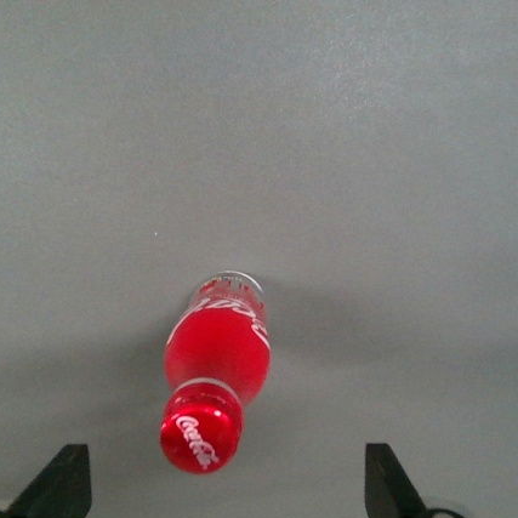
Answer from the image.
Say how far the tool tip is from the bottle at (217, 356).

Approx. 1.8 in.

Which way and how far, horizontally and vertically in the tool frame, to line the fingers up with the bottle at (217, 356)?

0.2 in left / 0.9 in up.

